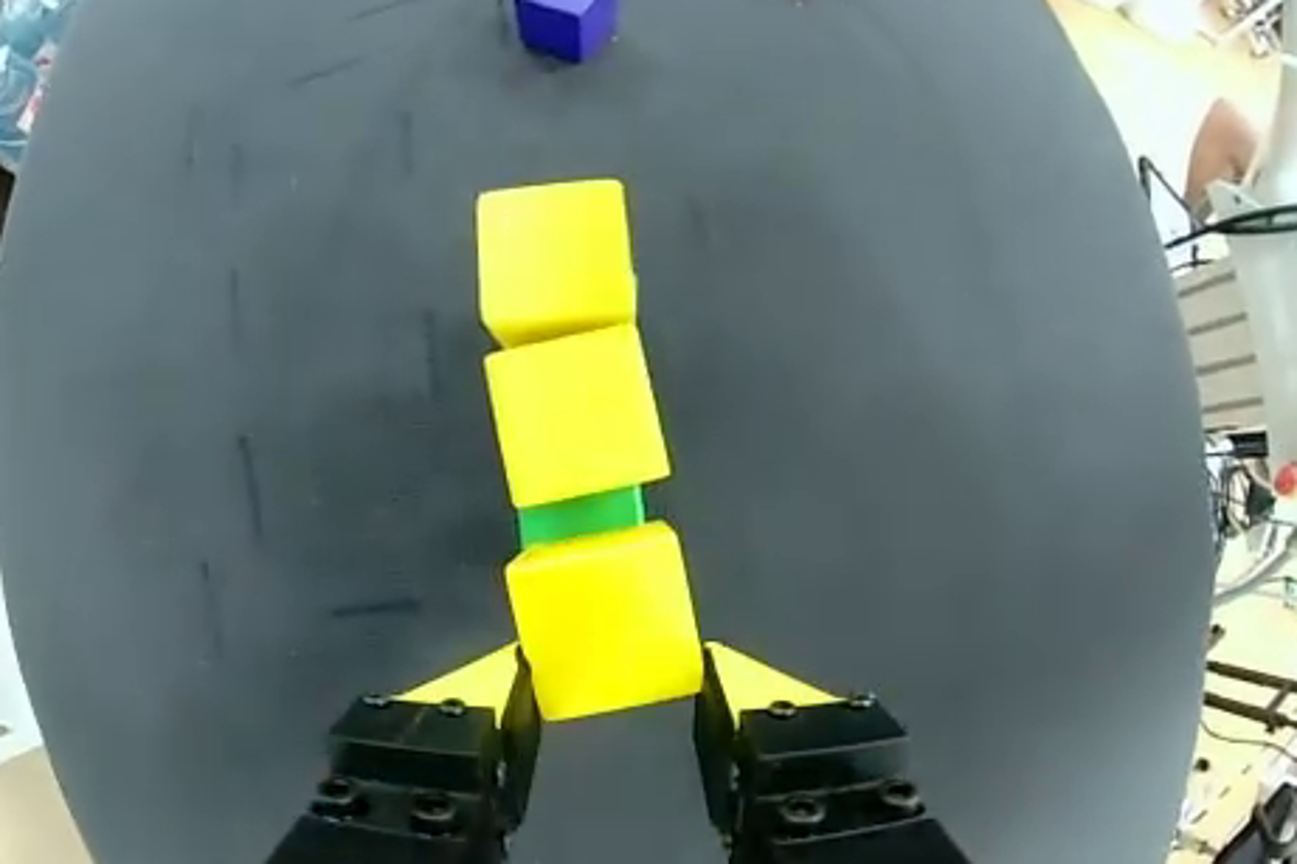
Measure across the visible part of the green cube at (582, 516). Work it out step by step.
Physical size ≈ 2.5 cm
Endpoints: (518, 531), (642, 504)
Size in the image = √((642 - 518)² + (531 - 504)²) = 127 px
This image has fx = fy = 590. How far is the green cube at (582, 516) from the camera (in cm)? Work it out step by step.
Distance from the camera = focal length · physical size / size in the image = 590 · 2.5 / 127 = 11.6 cm
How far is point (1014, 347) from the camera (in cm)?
20.5
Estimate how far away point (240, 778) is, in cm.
18.3
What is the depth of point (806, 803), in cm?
6.2
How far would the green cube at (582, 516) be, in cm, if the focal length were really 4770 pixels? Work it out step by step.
Distance from the camera = focal length · physical size / size in the image = 4770 · 2.5 / 127 = 93.9 cm
